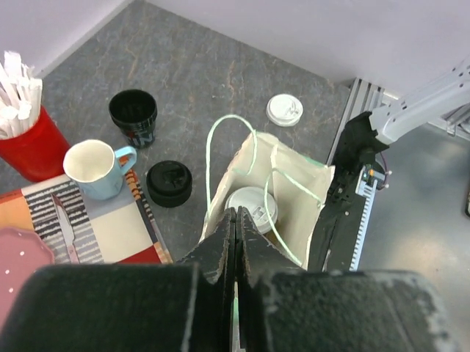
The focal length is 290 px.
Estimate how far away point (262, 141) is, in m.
0.383
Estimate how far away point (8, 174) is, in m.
0.571
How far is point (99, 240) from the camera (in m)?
0.538
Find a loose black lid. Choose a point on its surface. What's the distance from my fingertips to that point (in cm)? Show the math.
Where the fingertips would meet: pixel (236, 213), depth ≈ 14.9 cm
Loose black lid: pixel (169, 182), depth ≈ 55.8 cm
Forward = object depth - fingertip depth = 55.8 - 14.9 = 40.9 cm
Right of the fingertips ≈ -13.4 cm
Down from the fingertips ≈ -0.7 cm
Straight-line distance = √(forward² + right² + down²) = √(40.9² + (-13.4)² + (-0.7)²) = 43.0 cm
